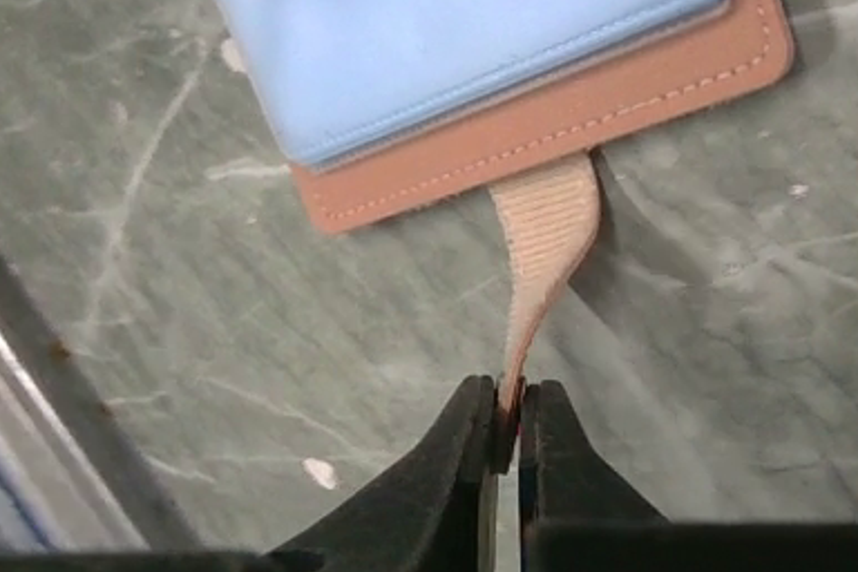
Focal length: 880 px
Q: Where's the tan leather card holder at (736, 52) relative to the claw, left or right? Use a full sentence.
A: Compared with the jaws, the tan leather card holder at (736, 52) is off to the right.
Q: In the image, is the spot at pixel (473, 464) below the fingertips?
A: Yes.
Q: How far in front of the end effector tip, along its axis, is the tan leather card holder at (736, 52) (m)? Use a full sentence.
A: The forward offset of the tan leather card holder at (736, 52) from the gripper's fingertips along the approach axis is 0.025 m.
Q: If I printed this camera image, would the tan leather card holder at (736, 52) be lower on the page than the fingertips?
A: No.
